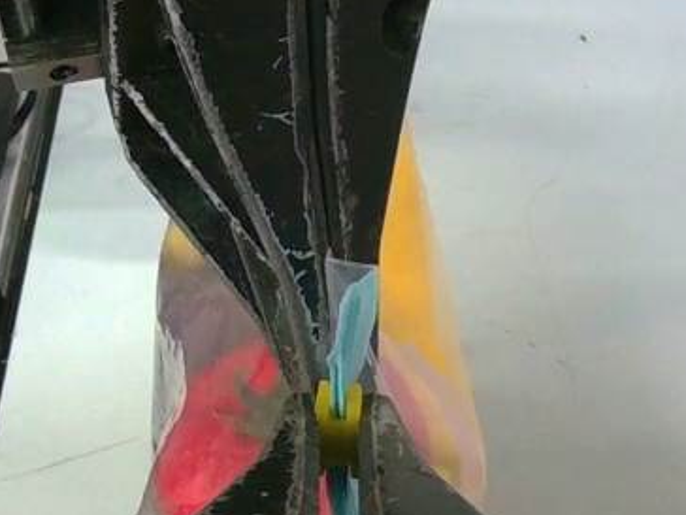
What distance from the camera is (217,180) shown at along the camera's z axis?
0.505ft

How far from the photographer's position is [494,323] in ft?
1.54

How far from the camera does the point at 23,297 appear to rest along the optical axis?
0.46 meters

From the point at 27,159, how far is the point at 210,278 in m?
0.33

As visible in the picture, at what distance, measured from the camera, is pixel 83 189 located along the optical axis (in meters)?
0.50

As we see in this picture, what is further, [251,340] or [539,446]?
[539,446]

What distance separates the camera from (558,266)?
498 millimetres

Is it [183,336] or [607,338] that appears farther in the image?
[607,338]

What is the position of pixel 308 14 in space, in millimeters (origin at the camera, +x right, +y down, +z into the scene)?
(-5, -36, 123)

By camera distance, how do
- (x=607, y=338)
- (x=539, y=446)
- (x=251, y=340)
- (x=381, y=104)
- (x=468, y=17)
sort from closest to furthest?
(x=381, y=104), (x=251, y=340), (x=539, y=446), (x=607, y=338), (x=468, y=17)

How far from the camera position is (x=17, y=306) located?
457mm

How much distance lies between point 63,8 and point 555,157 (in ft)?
1.43

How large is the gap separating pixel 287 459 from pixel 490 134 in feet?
1.57

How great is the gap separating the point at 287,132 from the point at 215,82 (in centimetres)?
1.4

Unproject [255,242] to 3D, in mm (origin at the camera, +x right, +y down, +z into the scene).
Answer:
(-16, -3, 151)

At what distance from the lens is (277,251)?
0.14m

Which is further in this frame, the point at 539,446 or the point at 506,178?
the point at 506,178

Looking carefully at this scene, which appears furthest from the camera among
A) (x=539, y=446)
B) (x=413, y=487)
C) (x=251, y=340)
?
(x=539, y=446)

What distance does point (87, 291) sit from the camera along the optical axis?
18.15 inches

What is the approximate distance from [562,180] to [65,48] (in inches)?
16.68

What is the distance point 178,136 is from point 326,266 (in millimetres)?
40

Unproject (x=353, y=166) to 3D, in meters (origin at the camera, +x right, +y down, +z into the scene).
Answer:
(0.002, -0.015, 0.136)

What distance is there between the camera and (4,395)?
0.42 metres
